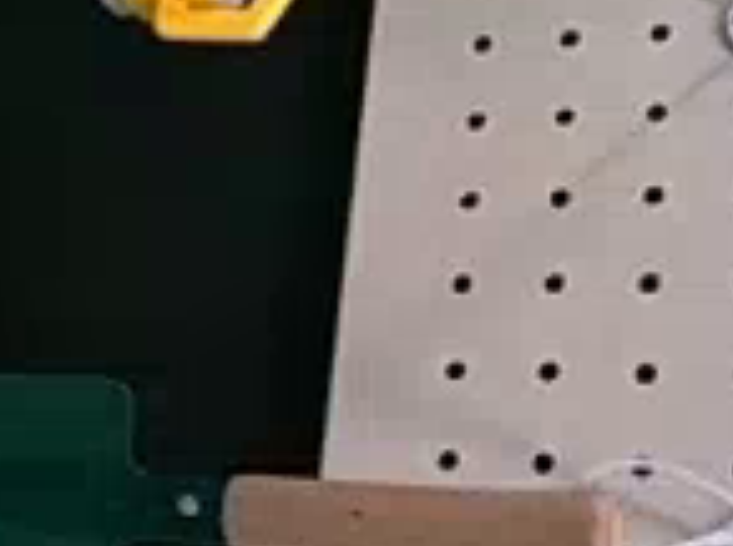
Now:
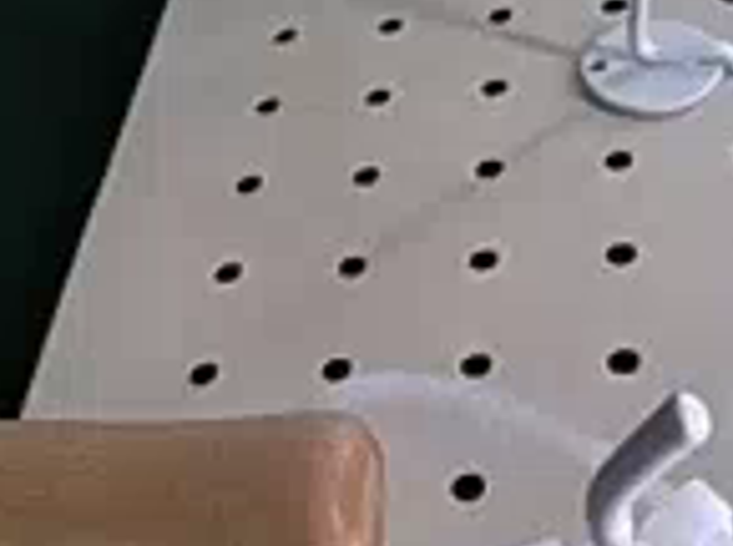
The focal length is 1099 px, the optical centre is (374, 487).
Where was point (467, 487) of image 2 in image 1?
[644, 373]
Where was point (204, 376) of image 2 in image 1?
[462, 286]
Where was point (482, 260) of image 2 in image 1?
[653, 195]
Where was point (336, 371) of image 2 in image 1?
[554, 284]
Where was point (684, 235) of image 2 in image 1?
out of view
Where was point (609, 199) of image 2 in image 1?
out of view
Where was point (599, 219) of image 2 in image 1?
out of view
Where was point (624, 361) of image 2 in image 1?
out of view
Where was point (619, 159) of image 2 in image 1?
out of view
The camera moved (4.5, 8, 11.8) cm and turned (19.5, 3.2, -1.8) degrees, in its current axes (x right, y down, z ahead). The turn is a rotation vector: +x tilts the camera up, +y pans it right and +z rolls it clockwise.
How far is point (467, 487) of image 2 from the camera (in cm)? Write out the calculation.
Same point in image 1: (644, 373)
Lens distortion: small
Without the rotation = (644, 373) rotated by (-19.5, -3.2, 1.8) degrees = (582, 759)
Parallax in y = 759 - 487 = 272 px
Pixels from centre = 759 - 487 = 272 px
Depth = (focal length * move down - pixels from centre * move ahead) / parallax = (1099 * 8 - 272 * 11.8) / 272 = (8792 - 3209.6) / 272 = 5582.4 / 272 = 20.5 cm
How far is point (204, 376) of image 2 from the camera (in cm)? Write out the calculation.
Same point in image 1: (462, 286)
Lens distortion: small
Without the rotation = (462, 286) rotated by (-19.5, -3.2, 1.8) degrees = (400, 666)
Parallax in y = 666 - 376 = 290 px
Pixels from centre = 666 - 487 = 179 px
Depth = (focal length * move down - pixels from centre * move ahead) / parallax = (1099 * 8 - 179 * 11.8) / 290 = (8792 - 2112.2) / 290 = 6679.8 / 290 = 23.0 cm
